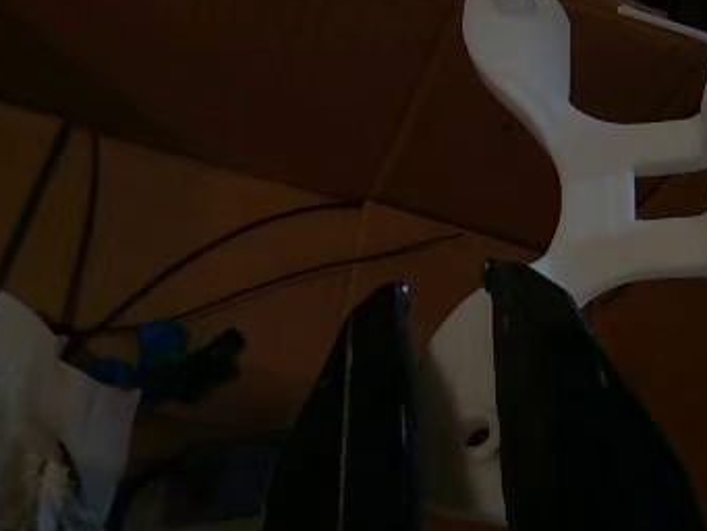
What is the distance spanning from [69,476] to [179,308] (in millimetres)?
89

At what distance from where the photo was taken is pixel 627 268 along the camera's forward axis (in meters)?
0.133

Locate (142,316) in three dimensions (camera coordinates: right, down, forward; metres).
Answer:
(-0.088, 0.021, 0.361)

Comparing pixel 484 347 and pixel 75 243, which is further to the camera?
pixel 75 243

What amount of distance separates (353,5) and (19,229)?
175mm

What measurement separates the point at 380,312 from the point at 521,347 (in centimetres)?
1.9

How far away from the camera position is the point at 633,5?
1.015ft

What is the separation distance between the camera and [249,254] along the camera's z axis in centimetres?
38.4

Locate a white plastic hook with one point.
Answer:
(604, 135)

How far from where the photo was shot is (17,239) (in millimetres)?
363

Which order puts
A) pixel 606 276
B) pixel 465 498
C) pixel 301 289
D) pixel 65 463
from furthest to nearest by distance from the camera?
pixel 301 289 > pixel 65 463 > pixel 606 276 > pixel 465 498

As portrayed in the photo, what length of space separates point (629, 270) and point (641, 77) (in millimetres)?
219

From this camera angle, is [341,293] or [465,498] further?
[341,293]

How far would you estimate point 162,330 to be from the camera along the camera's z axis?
13.89 inches

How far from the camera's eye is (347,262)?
1.276ft

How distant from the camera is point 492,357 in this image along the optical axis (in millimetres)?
97

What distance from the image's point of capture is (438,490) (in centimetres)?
9.6

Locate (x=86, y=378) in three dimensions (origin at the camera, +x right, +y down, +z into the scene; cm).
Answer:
(-9.6, 4.0, 31.1)
